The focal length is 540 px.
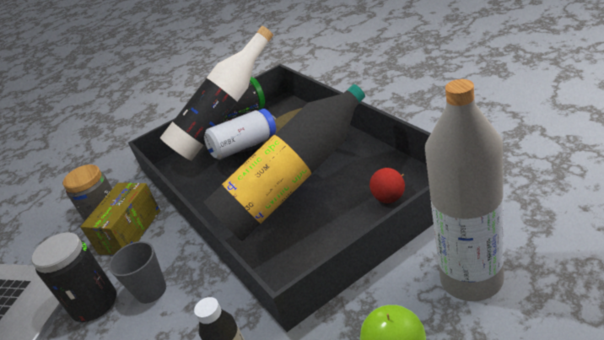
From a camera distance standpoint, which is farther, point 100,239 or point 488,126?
point 100,239

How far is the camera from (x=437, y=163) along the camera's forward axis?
0.612 m

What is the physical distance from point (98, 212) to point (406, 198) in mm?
551

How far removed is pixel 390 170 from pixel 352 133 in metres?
0.238

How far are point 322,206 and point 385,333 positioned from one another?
0.351 meters

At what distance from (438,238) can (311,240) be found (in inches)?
10.05

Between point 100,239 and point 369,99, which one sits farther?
point 369,99

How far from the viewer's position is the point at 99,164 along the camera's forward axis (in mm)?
1270

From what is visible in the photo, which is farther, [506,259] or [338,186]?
[338,186]

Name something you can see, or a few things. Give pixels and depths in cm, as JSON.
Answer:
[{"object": "box", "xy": [121, 218], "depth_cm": 96.1}, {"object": "jar", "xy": [74, 277], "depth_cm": 81.4}, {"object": "bottle", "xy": [283, 163], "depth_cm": 83.6}]

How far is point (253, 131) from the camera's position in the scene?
3.455 ft

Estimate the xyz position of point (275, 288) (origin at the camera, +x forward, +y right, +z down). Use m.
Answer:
(0.828, -0.041, 0.183)

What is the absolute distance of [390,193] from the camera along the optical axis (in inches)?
34.93

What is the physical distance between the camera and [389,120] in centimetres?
101.0

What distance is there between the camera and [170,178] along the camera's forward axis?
1.144 m

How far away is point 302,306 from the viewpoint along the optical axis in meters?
0.759

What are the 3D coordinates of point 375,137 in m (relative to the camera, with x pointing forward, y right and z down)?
(1.086, 0.149, -0.065)

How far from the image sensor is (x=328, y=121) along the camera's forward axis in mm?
849
